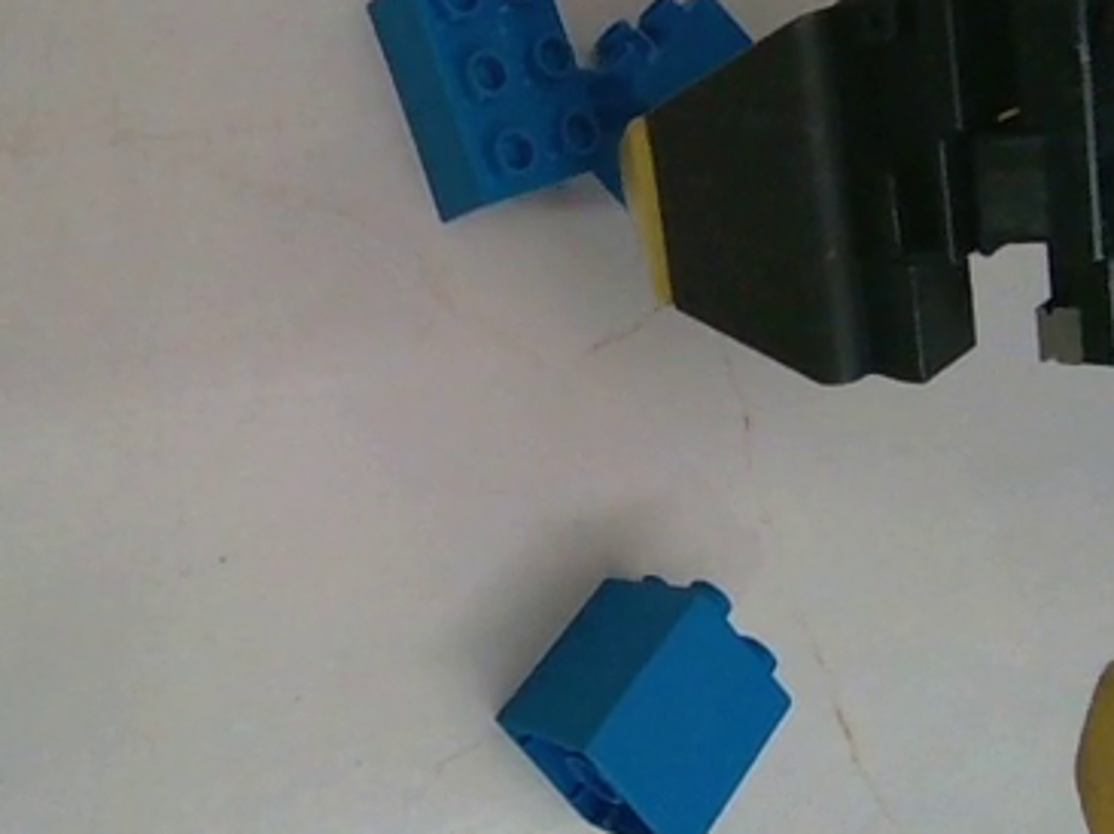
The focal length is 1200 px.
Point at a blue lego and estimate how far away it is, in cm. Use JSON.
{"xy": [652, 707], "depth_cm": 21.6}
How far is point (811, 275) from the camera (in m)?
0.190
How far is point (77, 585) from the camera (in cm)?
20.3
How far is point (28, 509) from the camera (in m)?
0.201
